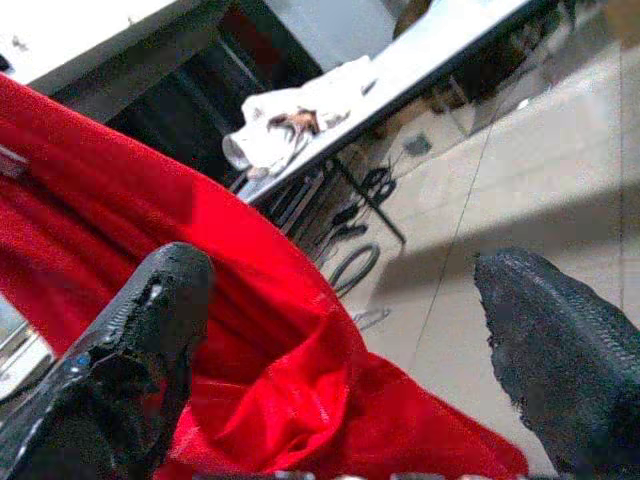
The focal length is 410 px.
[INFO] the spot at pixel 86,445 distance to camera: 2.2 inches
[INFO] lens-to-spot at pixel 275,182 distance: 37.9 inches
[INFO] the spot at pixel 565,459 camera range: 2.7 inches
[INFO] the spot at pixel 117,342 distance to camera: 2.4 inches
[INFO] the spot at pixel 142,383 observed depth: 2.5 inches
